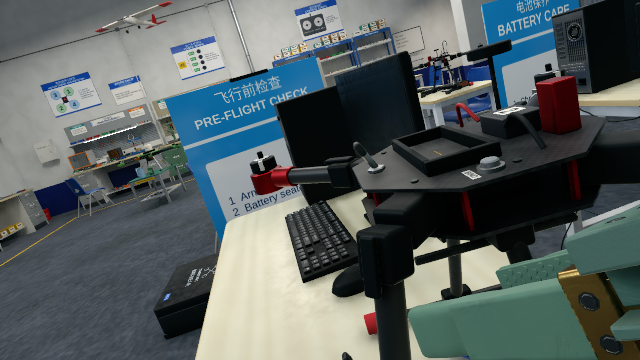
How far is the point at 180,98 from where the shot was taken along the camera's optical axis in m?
1.77

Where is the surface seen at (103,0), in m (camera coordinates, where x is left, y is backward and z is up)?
(4.787, -8.211, 3.969)

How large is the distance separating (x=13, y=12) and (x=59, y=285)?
294.51 inches

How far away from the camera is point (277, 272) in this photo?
2.668 feet

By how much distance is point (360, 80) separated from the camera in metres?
0.76

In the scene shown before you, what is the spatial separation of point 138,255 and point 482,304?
13.962ft

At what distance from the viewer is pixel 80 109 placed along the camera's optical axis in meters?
8.55

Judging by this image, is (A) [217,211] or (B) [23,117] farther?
(B) [23,117]

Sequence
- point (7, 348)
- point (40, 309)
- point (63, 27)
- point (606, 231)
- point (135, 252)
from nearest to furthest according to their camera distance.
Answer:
point (606, 231) → point (7, 348) → point (40, 309) → point (135, 252) → point (63, 27)

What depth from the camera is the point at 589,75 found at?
57.77 inches

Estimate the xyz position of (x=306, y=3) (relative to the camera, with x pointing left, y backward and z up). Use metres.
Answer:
(0.325, -8.950, 4.254)

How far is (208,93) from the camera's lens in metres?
1.81

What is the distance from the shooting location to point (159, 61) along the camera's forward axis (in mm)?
8645

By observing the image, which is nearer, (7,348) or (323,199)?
(323,199)

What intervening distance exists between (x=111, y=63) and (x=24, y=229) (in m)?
3.97

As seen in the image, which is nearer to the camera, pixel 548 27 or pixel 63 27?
pixel 548 27

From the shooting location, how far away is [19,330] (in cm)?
289.1

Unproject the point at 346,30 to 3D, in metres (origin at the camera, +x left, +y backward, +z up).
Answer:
(-0.659, -9.235, 3.718)

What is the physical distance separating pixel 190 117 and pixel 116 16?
8.32m

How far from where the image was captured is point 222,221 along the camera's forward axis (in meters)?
1.92

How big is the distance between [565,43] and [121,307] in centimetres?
313.3

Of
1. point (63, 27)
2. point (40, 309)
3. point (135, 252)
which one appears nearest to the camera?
point (40, 309)

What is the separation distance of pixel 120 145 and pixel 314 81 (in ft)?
27.34
